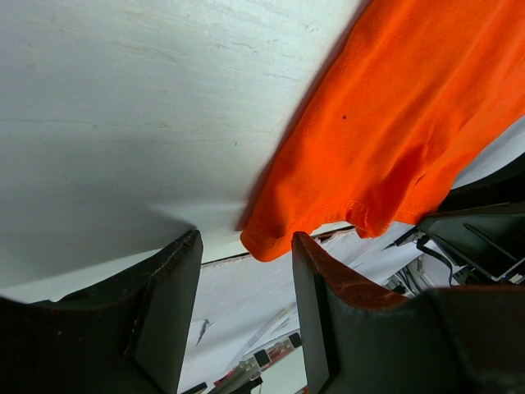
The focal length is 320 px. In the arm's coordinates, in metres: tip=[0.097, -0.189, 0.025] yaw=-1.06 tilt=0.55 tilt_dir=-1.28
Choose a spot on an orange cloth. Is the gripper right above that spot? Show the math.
Orange cloth: pixel (423, 85)
Going straight down, the gripper lands at: (231, 215)
Error right in the image ≈ 0.087 m
Error up in the image ≈ 0.050 m
Image right, in the arm's axes = (cos(yaw), sin(yaw)) = (cos(-1.06), sin(-1.06)) = (0.489, -0.872)
Image up, in the arm's axes = (-sin(yaw), cos(yaw)) = (0.872, 0.489)
Move = error right * image right + error up * image up = 0.087 * (0.489, -0.872) + 0.050 * (0.872, 0.489) = (0.086, -0.051) m
Target = tip + move = (0.097, -0.189) + (0.086, -0.051) = (0.183, -0.240) m
Distance to move = sqrt(0.086^2 + (-0.051)^2) = 0.100 m
Lined up (within 0.02 m)? 0.100 >= 0.02, so no
